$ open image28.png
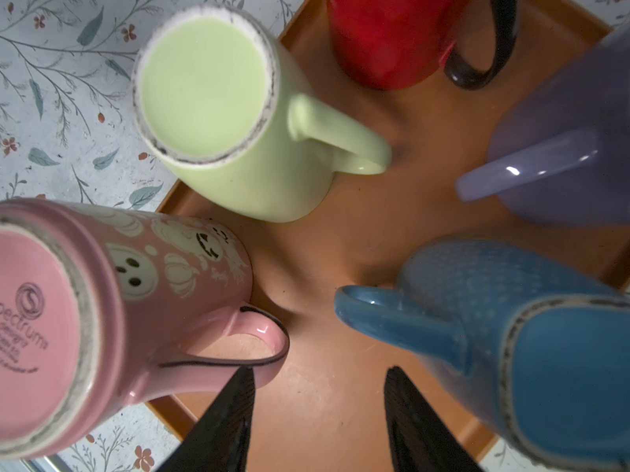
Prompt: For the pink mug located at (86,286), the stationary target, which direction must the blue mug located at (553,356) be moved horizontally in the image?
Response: left

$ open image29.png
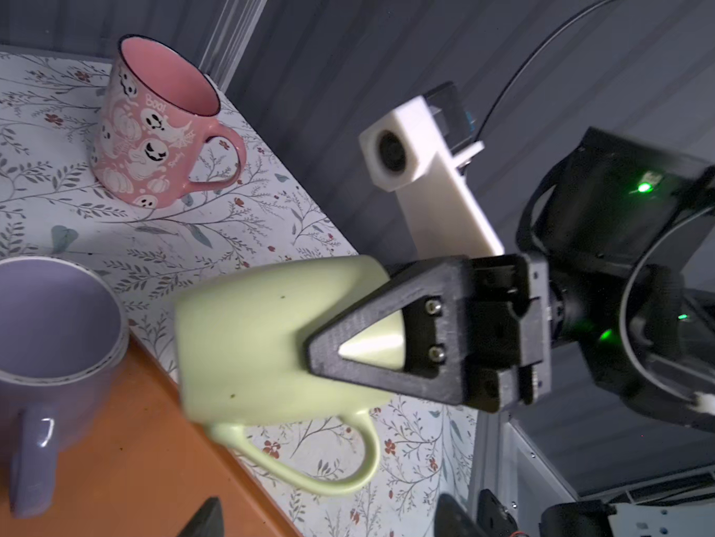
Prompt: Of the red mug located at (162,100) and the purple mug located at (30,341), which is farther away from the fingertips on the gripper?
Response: red mug

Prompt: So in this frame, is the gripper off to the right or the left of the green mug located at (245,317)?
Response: right

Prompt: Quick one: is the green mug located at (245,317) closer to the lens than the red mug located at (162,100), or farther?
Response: closer

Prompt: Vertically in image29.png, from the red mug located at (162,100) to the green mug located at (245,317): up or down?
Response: down

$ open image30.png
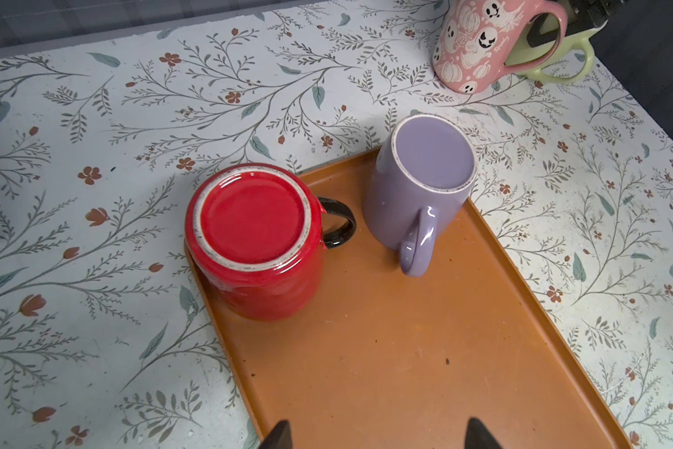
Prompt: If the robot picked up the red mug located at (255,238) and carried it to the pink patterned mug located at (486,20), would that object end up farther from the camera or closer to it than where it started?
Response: farther

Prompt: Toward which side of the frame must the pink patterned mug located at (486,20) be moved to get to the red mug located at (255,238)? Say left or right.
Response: left

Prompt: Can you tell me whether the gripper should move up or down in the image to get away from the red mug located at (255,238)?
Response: down

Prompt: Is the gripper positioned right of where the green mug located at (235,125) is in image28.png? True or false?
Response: true

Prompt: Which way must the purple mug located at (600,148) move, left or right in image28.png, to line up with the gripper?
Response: left

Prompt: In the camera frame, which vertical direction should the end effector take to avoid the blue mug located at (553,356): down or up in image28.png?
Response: down

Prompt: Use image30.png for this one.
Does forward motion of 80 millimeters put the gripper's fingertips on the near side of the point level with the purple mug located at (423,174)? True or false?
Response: true

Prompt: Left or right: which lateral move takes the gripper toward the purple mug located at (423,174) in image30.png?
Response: right

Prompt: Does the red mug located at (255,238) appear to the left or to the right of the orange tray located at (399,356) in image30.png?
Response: left

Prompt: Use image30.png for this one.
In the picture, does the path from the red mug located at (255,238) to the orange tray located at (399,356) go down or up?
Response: down

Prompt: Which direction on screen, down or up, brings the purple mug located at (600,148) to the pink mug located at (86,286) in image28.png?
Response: down

